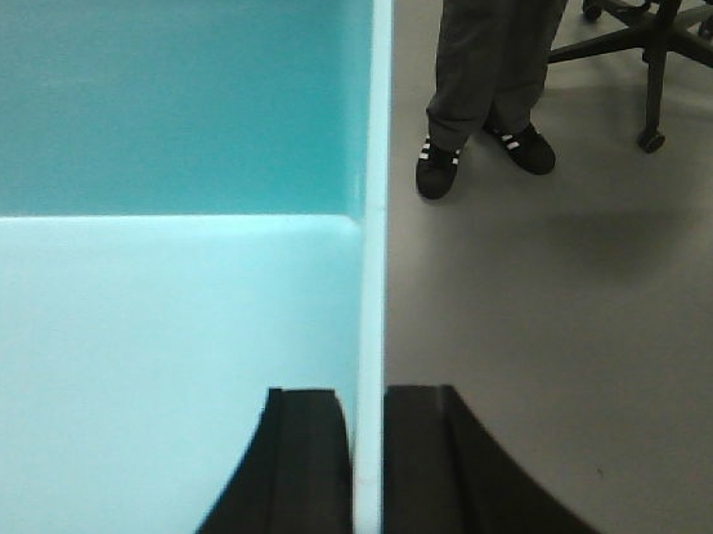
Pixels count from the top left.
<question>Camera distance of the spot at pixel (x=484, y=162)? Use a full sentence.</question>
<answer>Along the camera's viewing axis, the spot at pixel (x=484, y=162) is 66.4 inches out.</answer>
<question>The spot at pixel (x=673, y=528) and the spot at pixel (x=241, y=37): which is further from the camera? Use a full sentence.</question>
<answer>Of the spot at pixel (x=673, y=528) and the spot at pixel (x=241, y=37), the more remote from the camera is the spot at pixel (x=673, y=528).</answer>
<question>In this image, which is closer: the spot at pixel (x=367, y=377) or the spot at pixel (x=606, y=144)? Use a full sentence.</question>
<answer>Comparing the spot at pixel (x=367, y=377) with the spot at pixel (x=606, y=144), the nearer to the camera is the spot at pixel (x=367, y=377).</answer>
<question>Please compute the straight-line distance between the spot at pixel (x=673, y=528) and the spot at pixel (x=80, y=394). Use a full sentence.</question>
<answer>A straight line from the spot at pixel (x=673, y=528) to the spot at pixel (x=80, y=394) would be 46.4 inches long.</answer>
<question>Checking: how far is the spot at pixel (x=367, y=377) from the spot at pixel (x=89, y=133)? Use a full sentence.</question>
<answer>The spot at pixel (x=89, y=133) lies at a distance from the spot at pixel (x=367, y=377) of about 6.8 inches.</answer>
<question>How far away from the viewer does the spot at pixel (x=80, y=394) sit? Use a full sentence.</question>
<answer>Looking through the camera, the spot at pixel (x=80, y=394) is about 9.0 inches away.</answer>
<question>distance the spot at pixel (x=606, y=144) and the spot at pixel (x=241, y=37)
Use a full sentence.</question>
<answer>The spot at pixel (x=606, y=144) and the spot at pixel (x=241, y=37) sit about 64.9 inches from each other.</answer>
